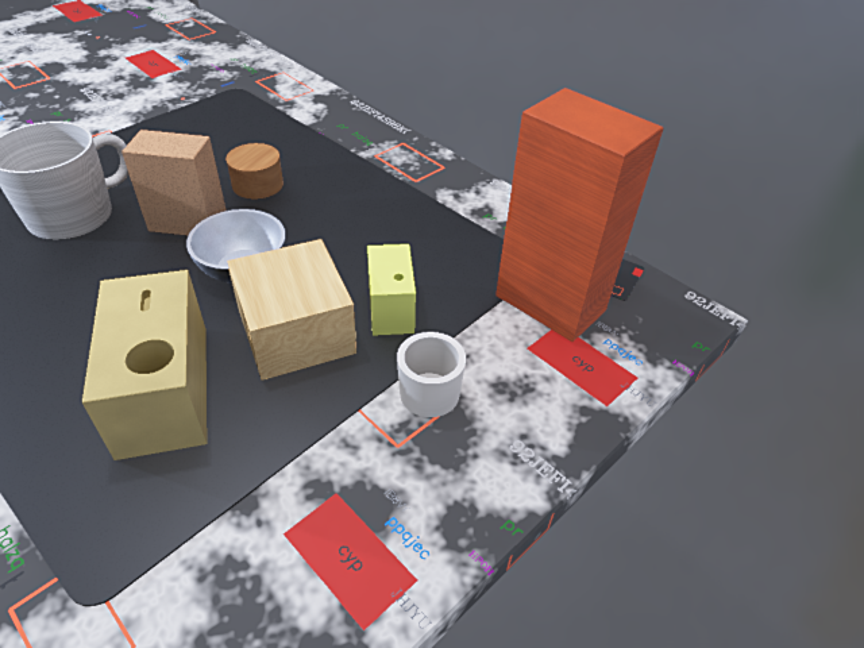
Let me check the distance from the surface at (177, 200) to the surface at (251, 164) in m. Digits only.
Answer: 0.091
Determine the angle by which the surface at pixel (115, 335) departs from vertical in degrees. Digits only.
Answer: 90
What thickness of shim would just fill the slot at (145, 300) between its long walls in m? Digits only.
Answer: 0.006
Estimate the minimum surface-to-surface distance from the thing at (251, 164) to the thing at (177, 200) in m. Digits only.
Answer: 0.032
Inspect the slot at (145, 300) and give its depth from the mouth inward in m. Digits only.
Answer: 0.007
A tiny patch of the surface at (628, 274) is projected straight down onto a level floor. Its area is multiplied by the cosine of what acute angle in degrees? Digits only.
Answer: 0
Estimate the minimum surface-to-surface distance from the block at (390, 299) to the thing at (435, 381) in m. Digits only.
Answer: 0.037
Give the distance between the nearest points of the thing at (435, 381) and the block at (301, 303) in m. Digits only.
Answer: 0.044
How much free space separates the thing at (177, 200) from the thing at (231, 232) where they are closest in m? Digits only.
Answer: 0.013
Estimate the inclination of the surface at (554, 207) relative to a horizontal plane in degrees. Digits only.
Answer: 90
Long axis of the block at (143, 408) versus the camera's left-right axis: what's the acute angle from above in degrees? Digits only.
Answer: 76
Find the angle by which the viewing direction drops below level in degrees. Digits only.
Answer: 45
